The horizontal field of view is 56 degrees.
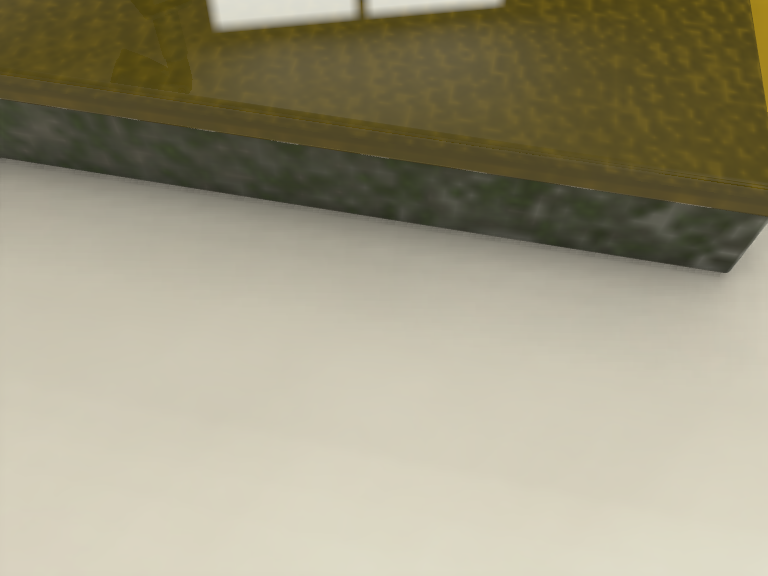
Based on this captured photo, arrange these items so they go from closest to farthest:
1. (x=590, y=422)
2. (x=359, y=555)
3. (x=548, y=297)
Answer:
(x=359, y=555) → (x=590, y=422) → (x=548, y=297)

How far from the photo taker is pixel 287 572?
0.174 m

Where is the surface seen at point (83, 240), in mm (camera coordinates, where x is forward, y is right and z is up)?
(225, -94, 15)

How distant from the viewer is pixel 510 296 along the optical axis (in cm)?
21.8

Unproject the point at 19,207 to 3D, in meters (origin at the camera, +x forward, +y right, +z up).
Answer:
(0.231, -0.117, 0.026)

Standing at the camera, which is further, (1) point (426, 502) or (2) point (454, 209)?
(2) point (454, 209)

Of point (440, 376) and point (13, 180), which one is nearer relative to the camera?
point (440, 376)

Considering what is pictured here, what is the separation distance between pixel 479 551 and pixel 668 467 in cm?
5.6

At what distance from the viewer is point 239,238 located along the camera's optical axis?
0.227 metres

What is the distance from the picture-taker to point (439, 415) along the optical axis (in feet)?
0.645

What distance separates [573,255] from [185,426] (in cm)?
12.8

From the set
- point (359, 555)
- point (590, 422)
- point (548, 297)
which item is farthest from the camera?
point (548, 297)

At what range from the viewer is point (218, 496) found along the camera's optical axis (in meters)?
0.183

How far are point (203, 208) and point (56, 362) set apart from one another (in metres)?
0.065

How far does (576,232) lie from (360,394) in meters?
0.083

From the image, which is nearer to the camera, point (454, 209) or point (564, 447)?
point (564, 447)

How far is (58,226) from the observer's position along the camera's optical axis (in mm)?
228

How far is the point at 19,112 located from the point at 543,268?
0.168 meters

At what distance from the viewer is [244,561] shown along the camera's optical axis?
175 mm

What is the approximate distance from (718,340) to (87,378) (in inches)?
7.16

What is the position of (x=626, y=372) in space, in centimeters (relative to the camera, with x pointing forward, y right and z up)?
(20.5, 6.9, -2.4)

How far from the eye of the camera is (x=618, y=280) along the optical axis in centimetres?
22.2

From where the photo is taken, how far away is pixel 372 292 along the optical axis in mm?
218
